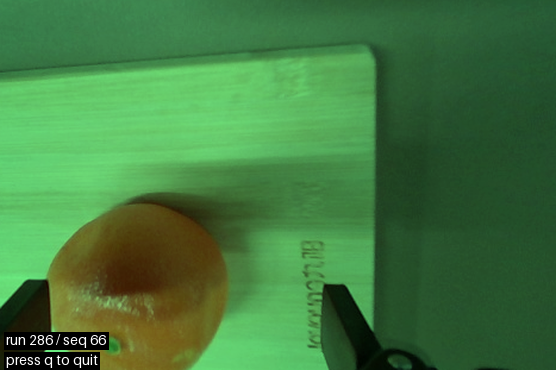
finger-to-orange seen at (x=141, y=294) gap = 0.018 meters
